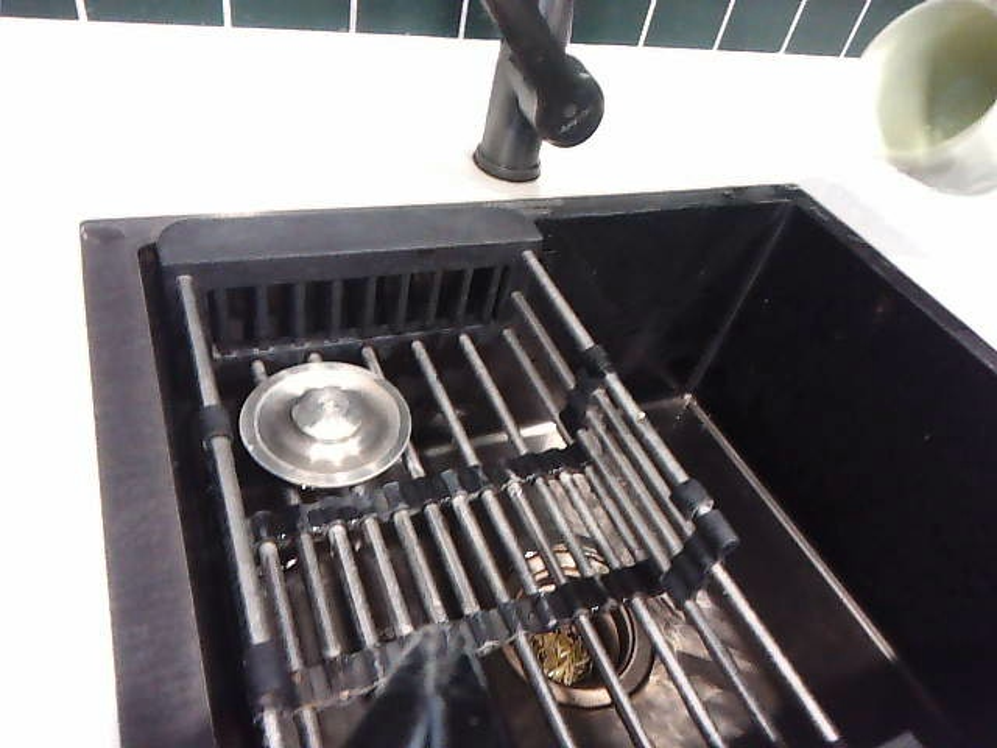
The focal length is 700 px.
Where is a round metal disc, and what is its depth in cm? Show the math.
Position in the image: (323, 424)
Endpoints: (240, 424), (410, 424)
Apparent size = 410 − 240 = 170 px
Real size ≈ 8.5 cm
Distance = focal length × real size / apparent size = 700 × 8.5 / 170 = 35.0 cm
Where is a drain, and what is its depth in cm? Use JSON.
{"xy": [577, 684], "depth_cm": 47.1}
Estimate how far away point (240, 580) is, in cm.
24.8
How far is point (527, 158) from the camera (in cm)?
47.4
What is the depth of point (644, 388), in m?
0.628
